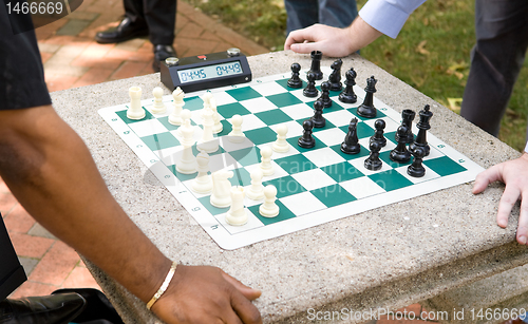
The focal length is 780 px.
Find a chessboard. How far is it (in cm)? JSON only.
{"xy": [296, 169], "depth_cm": 124.8}
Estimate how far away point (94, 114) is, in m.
1.384
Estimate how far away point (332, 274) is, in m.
1.075
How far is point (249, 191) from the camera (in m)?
1.179
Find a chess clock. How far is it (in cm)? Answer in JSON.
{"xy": [206, 71], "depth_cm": 148.1}
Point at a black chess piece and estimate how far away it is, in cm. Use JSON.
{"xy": [422, 131], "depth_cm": 129.2}
